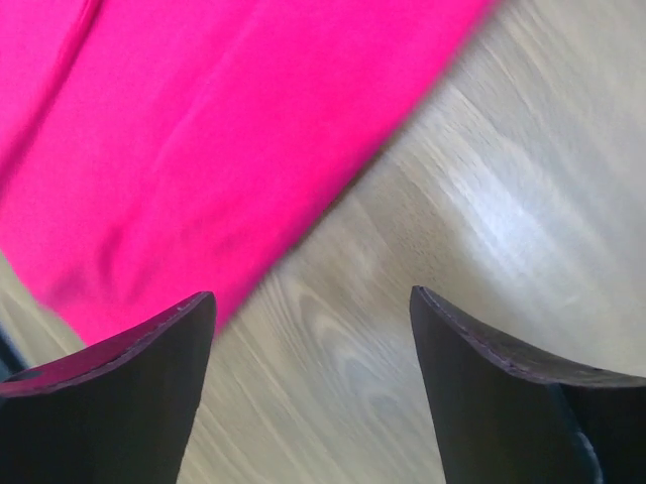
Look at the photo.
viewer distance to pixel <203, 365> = 5.3in
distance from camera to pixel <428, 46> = 7.0in
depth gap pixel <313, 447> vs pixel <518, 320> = 1.3in
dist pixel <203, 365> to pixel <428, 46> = 6.4in
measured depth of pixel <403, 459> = 8.3in
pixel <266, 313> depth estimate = 8.6in
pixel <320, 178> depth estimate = 7.8in
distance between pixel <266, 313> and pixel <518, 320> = 5.0in
